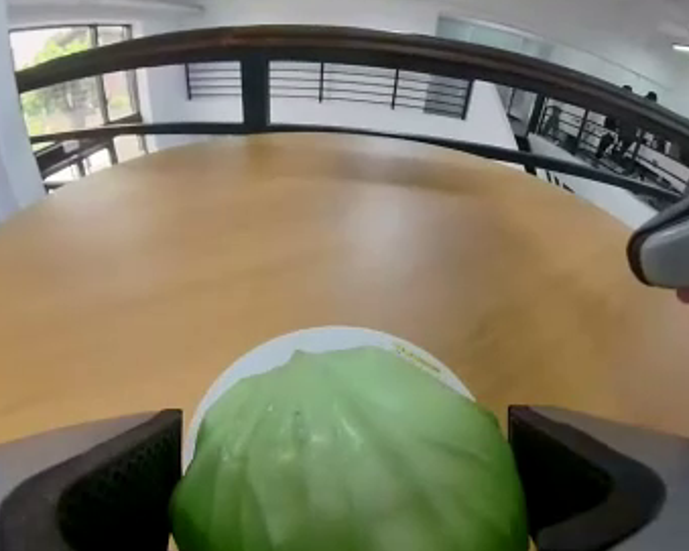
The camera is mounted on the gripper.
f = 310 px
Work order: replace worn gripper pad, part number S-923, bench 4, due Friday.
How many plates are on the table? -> There is one plate on the table.
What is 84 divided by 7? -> 12
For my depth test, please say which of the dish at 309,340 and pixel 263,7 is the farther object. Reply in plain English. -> Pixel 263,7 is the more distant one.
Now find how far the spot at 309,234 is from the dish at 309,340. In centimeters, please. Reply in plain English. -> The distance is about 14.1 cm.
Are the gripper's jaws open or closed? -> Open, around the green object
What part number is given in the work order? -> The part number is S-923.
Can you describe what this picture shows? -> A gripper's two dark jaws are on either side of a green, cabbage-like object on a white plate, on a wooden table beside a dark railing in a bright indoor space.
